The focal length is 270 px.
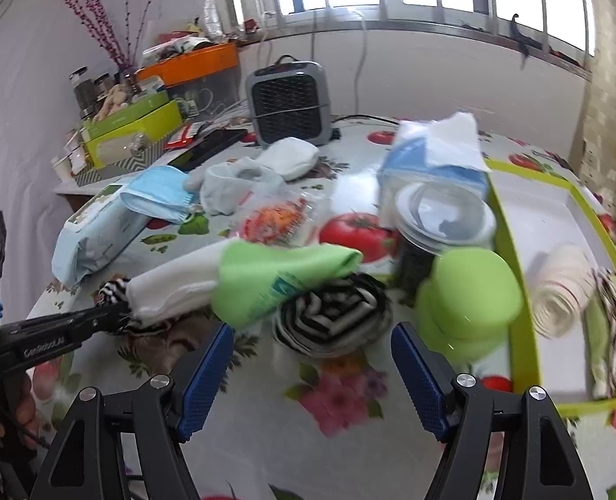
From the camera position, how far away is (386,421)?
0.406 ft

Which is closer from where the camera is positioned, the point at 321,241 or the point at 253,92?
the point at 321,241

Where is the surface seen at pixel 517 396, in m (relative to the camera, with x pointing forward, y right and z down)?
(0.060, 0.070, 0.048)

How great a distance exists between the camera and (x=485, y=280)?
111mm

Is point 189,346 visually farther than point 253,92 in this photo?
No

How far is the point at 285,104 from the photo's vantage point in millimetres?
341

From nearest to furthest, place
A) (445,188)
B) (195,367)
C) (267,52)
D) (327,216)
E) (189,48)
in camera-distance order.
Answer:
(195,367)
(445,188)
(327,216)
(189,48)
(267,52)

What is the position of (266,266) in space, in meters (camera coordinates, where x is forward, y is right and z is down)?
(0.161, -0.025, 0.010)

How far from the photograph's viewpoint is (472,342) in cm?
11.0

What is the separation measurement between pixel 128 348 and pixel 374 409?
7.49 inches

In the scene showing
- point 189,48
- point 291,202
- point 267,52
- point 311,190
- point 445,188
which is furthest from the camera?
point 267,52

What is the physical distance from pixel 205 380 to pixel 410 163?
0.631 ft

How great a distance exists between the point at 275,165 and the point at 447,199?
186 millimetres

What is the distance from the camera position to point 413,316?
0.170 m

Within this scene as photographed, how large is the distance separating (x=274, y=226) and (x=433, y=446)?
19.6 cm

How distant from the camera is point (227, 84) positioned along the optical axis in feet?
2.180

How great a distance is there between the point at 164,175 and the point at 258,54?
22.93 inches

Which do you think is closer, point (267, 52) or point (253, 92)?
point (253, 92)

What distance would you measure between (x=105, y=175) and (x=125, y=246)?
376 mm

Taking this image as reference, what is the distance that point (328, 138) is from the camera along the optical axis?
38.1cm

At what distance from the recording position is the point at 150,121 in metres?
0.488

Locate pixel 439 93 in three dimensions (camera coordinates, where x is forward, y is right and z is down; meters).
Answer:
(0.523, 0.320, -0.385)

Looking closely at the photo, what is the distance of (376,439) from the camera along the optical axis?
11.7 centimetres
